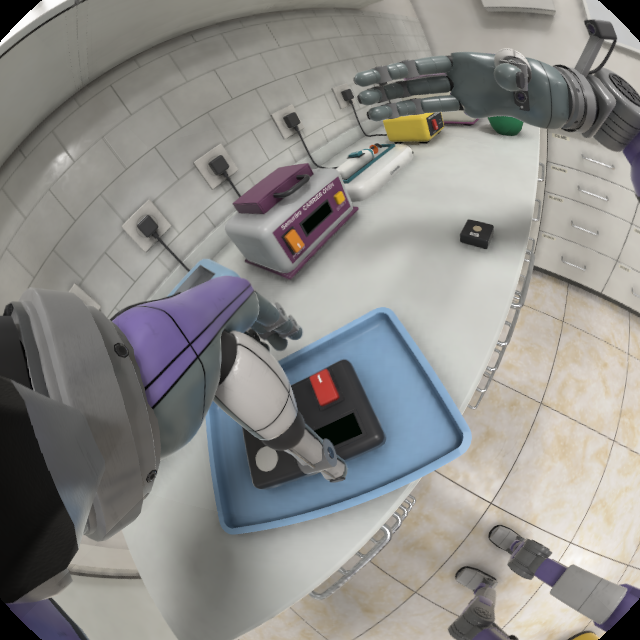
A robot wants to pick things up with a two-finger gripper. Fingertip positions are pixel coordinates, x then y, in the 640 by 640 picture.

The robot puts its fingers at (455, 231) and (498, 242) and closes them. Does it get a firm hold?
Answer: Yes

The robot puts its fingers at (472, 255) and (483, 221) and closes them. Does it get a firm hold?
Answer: Yes

